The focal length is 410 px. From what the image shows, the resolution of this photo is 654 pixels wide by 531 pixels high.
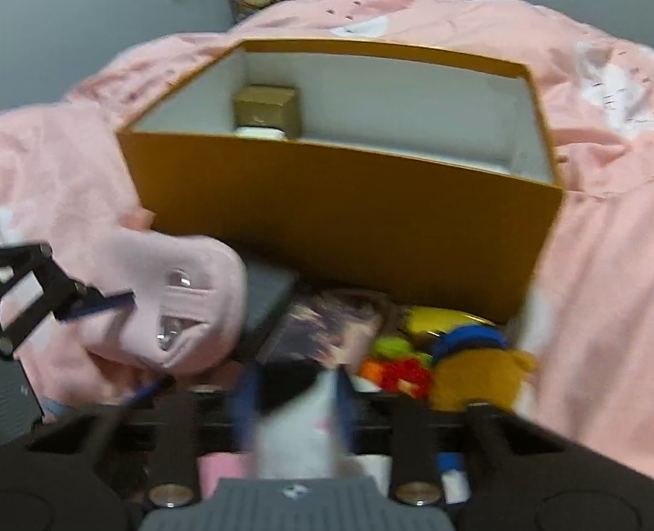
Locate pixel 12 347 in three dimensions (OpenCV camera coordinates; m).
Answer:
(-0.130, 0.034, 0.137)

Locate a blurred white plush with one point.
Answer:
[297, 443]

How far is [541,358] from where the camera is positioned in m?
0.233

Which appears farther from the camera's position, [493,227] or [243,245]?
[243,245]

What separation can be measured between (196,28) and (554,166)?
80.73 inches

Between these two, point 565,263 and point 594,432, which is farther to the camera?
point 565,263

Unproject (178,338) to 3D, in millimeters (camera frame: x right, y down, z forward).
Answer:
(-80, 40, 217)

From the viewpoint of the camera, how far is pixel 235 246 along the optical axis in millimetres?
305

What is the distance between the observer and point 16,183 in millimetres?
292

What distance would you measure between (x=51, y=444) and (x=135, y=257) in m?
0.186

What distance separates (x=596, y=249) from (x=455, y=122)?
0.220 m

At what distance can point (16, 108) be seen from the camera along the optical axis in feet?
3.486

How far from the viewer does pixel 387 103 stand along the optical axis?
0.420 meters

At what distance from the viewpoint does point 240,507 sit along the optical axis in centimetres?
5.1

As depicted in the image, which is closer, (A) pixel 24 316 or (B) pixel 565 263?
(A) pixel 24 316

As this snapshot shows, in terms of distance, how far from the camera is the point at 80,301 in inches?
7.29

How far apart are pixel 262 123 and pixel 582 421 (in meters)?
0.395

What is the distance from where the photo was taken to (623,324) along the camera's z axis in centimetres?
18.8
